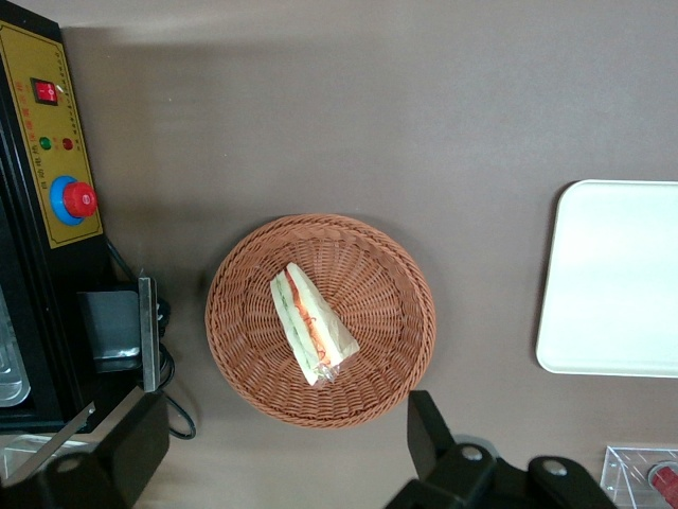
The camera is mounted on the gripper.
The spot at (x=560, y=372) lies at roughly 0.571 m from the camera.
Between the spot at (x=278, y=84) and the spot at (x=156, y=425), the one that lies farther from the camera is the spot at (x=278, y=84).
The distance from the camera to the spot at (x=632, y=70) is 0.476 m.
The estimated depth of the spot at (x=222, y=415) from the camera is 0.625 m.
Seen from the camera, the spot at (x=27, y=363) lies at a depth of 0.456 m.
